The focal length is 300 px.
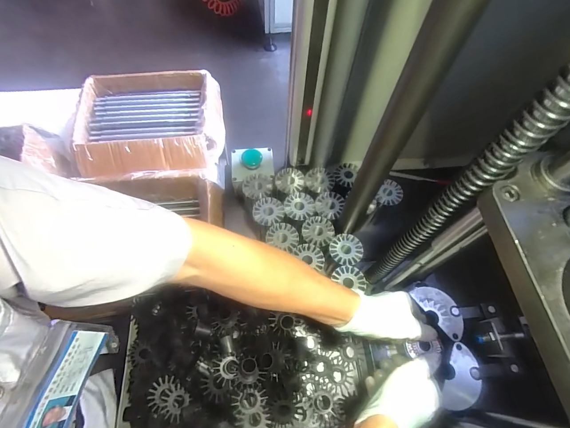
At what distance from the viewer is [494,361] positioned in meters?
0.43

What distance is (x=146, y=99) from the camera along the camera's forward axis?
755mm

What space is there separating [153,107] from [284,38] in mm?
1701

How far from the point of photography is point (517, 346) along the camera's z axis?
431 millimetres

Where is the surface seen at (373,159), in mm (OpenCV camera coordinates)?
(101, -62, 347)

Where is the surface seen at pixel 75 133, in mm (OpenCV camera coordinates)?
(-466, -178, 676)

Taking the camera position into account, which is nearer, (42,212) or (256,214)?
(42,212)

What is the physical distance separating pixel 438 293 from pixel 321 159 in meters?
0.28

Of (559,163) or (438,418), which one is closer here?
(559,163)

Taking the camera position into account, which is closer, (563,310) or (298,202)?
(563,310)

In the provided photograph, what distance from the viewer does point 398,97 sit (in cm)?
27.4

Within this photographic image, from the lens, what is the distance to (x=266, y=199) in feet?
1.70

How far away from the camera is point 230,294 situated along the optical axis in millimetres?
334

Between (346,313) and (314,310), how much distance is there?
0.128 feet

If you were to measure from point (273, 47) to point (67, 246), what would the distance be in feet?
7.50

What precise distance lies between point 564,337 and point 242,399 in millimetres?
362

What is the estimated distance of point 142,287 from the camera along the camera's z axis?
0.877 feet

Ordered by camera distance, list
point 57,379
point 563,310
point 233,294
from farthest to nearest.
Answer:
point 233,294
point 57,379
point 563,310

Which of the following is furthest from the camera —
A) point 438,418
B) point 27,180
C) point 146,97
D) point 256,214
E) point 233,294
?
point 146,97

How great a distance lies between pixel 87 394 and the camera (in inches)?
17.06

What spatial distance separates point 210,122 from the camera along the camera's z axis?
70.2 cm

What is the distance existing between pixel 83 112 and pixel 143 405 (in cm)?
62.0

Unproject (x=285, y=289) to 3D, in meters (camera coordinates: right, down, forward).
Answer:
(0.001, 0.082, 0.327)
